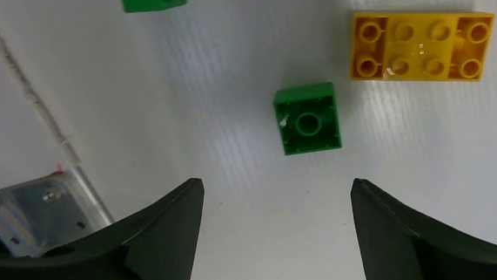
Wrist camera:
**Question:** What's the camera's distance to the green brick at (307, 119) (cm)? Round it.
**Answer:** ~18 cm.

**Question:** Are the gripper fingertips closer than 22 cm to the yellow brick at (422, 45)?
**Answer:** Yes.

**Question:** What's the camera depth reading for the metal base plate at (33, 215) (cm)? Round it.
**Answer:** ~21 cm.

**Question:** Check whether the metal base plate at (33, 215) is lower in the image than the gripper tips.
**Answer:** Yes.

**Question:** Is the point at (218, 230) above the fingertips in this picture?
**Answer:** No.

